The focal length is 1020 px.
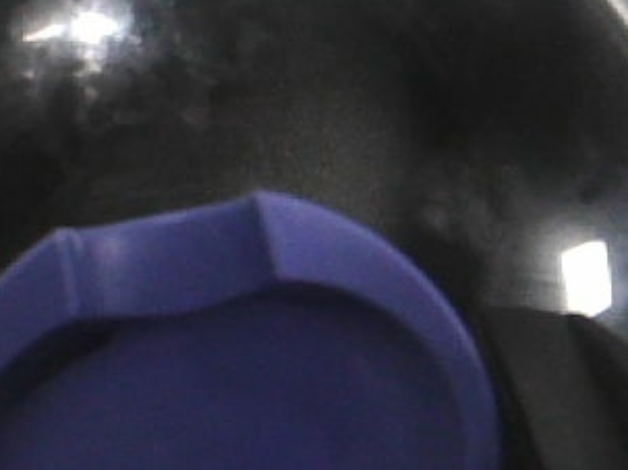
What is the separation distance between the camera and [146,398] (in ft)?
0.318

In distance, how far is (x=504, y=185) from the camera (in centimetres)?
14.5

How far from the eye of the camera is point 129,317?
0.096 meters

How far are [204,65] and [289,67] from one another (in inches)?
0.46

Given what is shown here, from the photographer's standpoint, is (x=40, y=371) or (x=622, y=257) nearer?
(x=40, y=371)

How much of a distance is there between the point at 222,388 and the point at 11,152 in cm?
5.9

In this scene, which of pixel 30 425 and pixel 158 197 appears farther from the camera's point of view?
pixel 158 197

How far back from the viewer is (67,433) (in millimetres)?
97

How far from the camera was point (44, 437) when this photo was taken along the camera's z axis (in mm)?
96

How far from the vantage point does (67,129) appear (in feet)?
0.454

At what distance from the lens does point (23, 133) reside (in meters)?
0.138

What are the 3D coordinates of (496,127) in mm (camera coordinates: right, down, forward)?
(25, -15, 144)

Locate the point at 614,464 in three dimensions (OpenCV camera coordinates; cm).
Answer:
(2.6, 2.0, 9.7)

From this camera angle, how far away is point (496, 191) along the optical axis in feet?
0.476

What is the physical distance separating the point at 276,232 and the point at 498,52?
5.9 centimetres

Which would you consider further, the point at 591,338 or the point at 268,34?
the point at 268,34

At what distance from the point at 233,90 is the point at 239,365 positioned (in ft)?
0.174

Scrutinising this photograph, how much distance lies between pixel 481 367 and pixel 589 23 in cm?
6.2

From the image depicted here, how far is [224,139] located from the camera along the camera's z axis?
0.459 ft

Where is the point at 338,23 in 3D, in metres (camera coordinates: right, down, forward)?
(0.004, -0.029, 0.140)

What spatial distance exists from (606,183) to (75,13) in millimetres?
77
